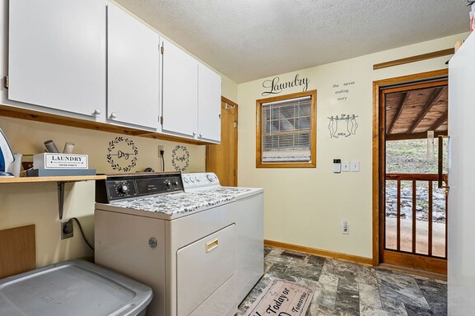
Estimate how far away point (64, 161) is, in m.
1.13
